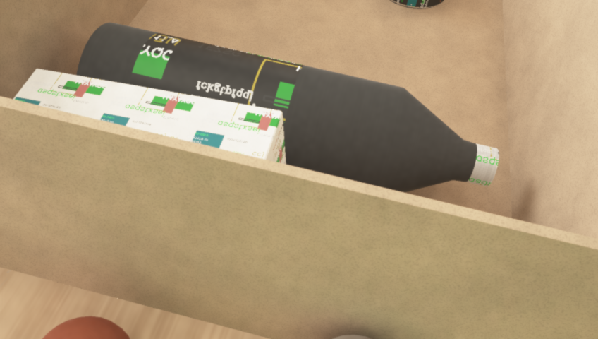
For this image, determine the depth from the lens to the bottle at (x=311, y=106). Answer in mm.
366
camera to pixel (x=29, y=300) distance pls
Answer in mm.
347
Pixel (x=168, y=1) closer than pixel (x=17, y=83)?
no
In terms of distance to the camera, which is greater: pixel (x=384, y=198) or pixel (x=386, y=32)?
pixel (x=386, y=32)
